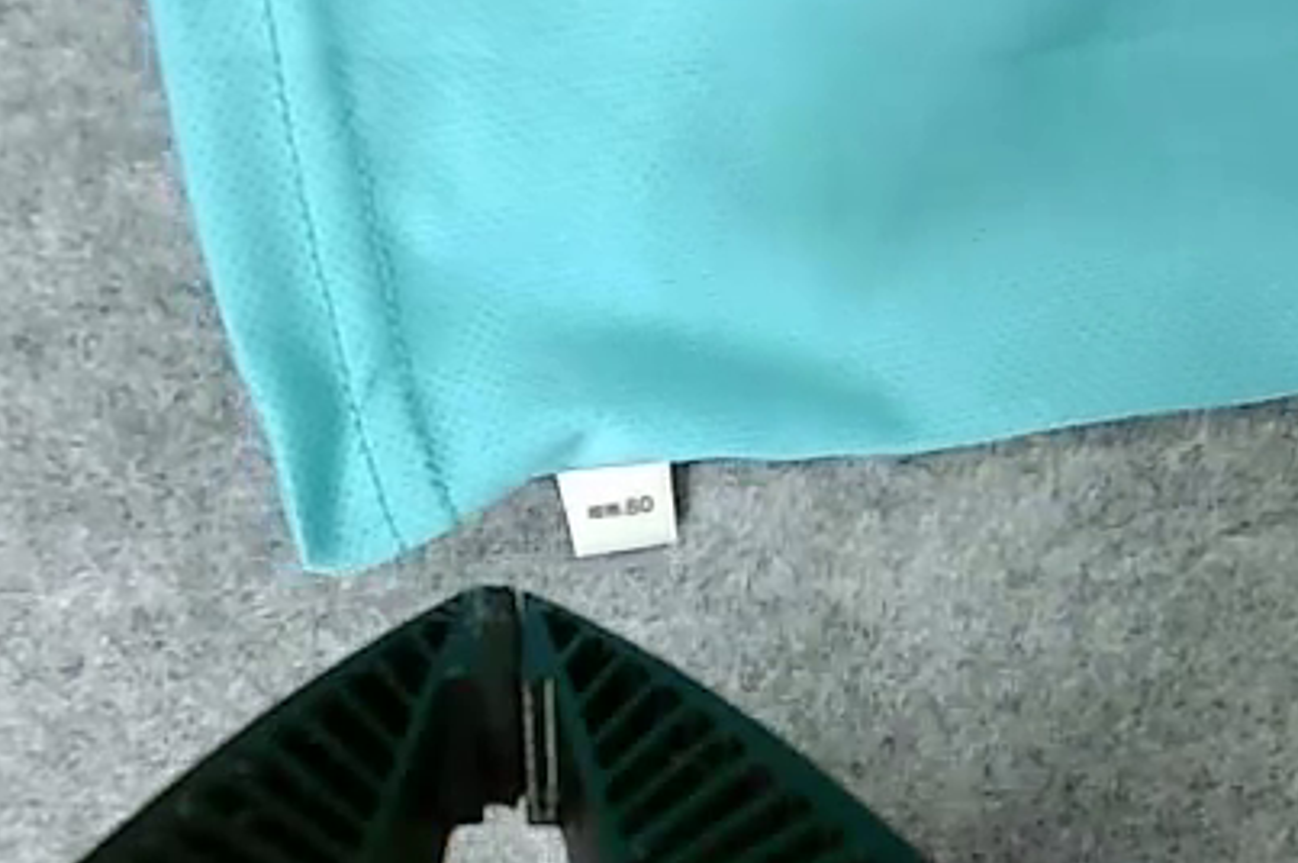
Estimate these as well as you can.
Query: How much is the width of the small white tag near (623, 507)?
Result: 0.014 m.
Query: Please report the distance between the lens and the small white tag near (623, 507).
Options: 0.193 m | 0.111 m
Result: 0.193 m
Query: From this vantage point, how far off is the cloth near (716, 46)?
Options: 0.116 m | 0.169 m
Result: 0.169 m
